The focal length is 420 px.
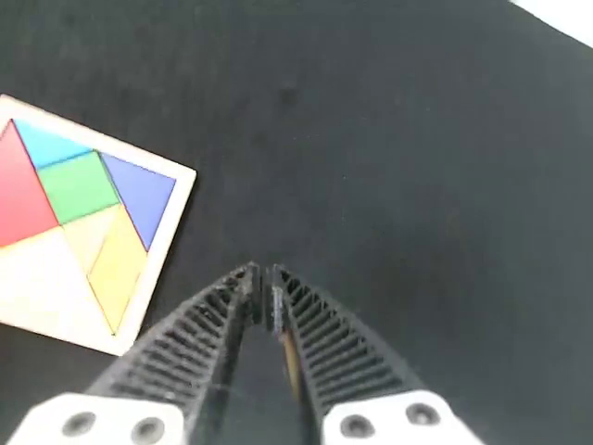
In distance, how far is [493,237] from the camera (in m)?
0.341

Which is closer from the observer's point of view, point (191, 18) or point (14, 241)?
point (14, 241)

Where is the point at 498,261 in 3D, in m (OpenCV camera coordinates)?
(0.165, 0.036, 0.337)

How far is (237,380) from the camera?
26.8 centimetres

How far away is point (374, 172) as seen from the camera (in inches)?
12.75

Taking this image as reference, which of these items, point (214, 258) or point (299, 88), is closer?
point (214, 258)

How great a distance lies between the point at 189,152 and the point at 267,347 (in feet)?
0.462

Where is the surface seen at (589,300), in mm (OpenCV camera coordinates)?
(251, 71, 354)

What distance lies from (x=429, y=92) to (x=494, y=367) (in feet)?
0.734

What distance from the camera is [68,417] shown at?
7.3cm

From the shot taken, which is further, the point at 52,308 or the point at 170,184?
the point at 170,184

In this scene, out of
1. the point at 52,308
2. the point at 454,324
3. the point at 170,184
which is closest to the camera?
the point at 52,308

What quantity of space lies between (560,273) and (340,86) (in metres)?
0.239

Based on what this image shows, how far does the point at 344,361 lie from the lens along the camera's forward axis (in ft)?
0.297

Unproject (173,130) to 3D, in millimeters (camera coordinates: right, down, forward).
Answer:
(-80, -59, 289)

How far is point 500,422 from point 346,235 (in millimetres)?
178

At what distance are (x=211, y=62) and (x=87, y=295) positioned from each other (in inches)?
7.08

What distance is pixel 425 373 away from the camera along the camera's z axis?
0.992ft

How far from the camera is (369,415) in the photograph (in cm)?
7.5

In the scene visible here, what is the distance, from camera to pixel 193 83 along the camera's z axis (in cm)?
29.9

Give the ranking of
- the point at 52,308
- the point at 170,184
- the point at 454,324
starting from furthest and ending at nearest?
the point at 454,324, the point at 170,184, the point at 52,308

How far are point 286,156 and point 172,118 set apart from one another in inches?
3.29

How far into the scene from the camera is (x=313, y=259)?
0.297m
